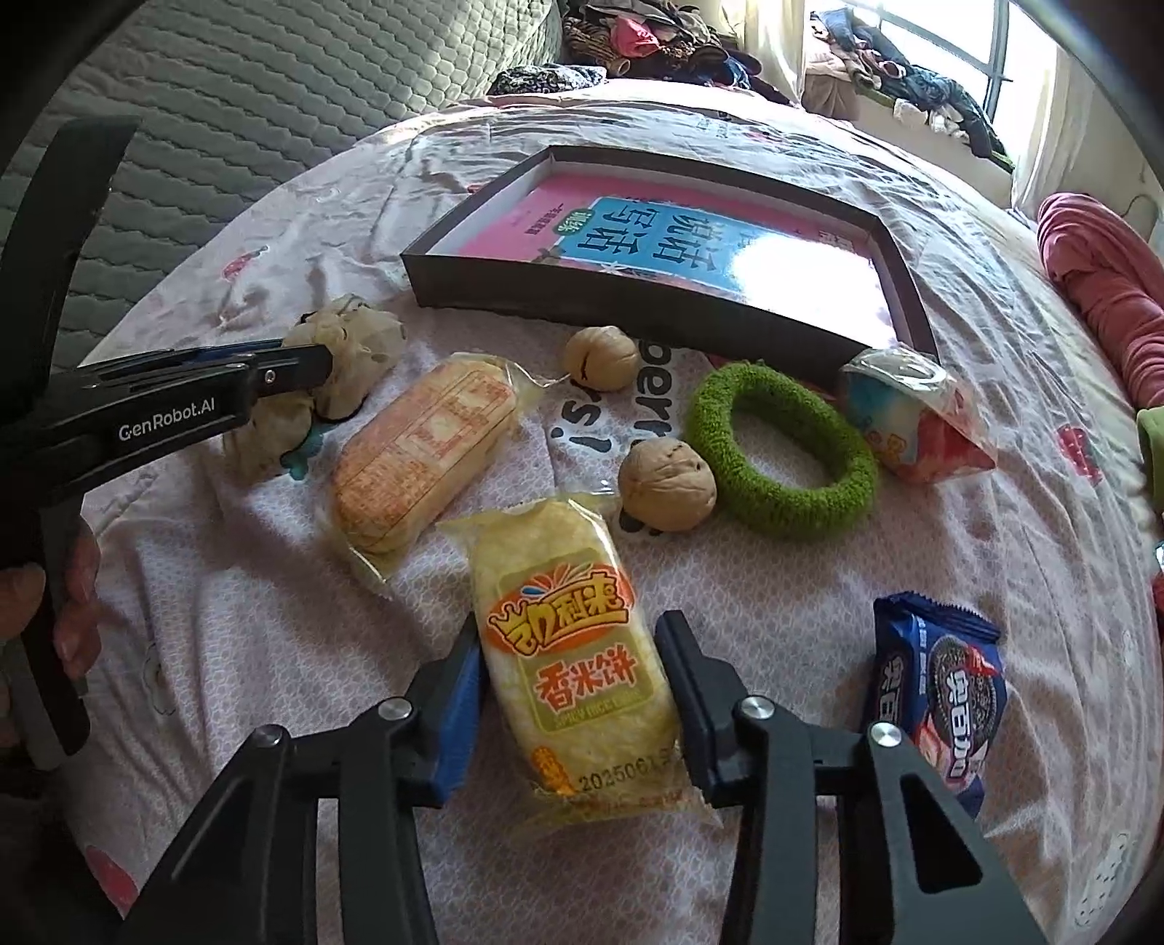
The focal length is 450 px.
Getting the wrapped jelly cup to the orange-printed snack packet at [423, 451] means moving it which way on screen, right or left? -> left
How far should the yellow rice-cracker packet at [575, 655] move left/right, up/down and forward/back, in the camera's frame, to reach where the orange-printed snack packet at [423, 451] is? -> left 0.051 metres, then up 0.052 metres, then forward 0.043 metres
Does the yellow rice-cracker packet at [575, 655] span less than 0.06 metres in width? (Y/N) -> Y
